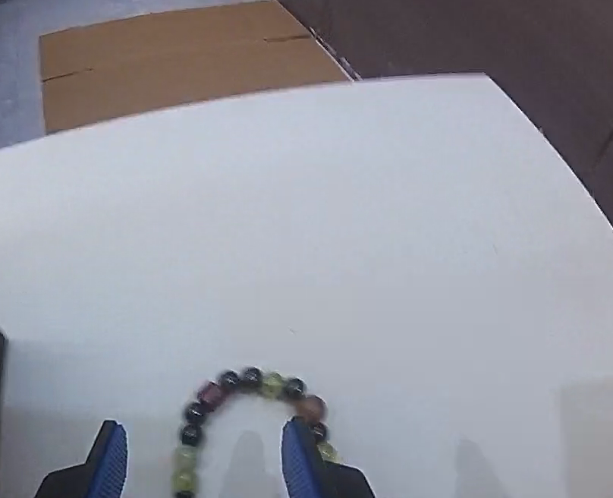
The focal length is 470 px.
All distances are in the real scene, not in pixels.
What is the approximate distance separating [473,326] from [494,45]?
66.5cm

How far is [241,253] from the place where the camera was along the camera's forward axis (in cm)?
18.3

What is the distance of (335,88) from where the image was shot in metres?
0.261

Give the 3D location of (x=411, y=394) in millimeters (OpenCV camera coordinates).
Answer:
(40, 52, 164)

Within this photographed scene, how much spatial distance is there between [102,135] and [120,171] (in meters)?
0.028

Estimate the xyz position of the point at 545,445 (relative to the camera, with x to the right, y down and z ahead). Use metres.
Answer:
(0.103, 0.074, 0.162)

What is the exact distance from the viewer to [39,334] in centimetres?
14.7

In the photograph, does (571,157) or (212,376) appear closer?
(212,376)

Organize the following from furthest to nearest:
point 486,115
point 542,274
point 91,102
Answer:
point 91,102 → point 486,115 → point 542,274

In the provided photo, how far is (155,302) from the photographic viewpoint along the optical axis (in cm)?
16.4

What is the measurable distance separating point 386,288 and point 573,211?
147mm

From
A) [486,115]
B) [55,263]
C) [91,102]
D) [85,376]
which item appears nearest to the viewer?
[85,376]

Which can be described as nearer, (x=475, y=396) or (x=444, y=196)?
(x=475, y=396)

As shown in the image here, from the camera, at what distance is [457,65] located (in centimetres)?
76.9

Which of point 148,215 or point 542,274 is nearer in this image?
point 148,215

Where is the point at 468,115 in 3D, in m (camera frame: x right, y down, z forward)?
(0.104, -0.084, 0.273)

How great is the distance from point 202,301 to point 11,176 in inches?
4.47

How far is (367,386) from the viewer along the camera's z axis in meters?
0.162

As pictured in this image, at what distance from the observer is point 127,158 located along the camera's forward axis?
202 mm

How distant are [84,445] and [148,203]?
103mm

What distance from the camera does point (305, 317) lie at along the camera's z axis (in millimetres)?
173

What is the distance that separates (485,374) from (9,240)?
0.670ft

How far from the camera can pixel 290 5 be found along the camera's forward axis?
1220 mm
